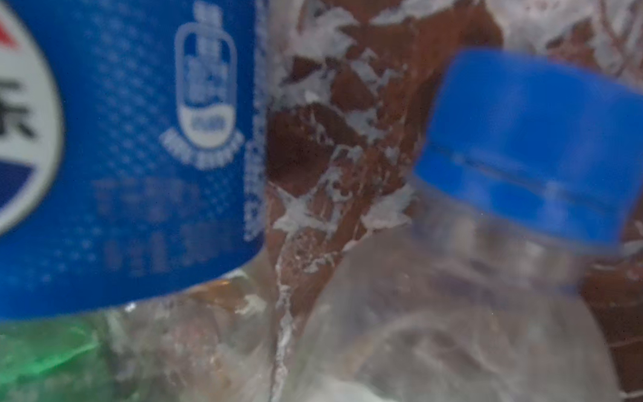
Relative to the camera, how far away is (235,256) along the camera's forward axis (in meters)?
0.069

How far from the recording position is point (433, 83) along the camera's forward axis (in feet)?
0.271

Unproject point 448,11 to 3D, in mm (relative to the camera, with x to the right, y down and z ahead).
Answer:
(25, -33, 80)

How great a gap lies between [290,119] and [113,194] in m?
0.048

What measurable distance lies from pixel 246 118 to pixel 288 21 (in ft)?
0.109

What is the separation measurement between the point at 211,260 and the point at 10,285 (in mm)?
23

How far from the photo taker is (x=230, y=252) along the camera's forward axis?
0.223 ft

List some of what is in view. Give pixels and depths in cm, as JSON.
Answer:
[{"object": "Pepsi bottle", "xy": [0, 109], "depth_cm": 4.5}]

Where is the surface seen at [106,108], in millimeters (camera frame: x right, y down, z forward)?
(-23, -9, 49)

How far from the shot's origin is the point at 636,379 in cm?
7.7

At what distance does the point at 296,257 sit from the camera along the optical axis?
10.0cm

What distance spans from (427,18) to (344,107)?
2.3 centimetres

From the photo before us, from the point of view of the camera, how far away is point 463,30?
0.260ft

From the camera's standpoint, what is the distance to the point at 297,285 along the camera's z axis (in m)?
0.101

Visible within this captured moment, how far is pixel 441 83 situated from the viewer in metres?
0.082
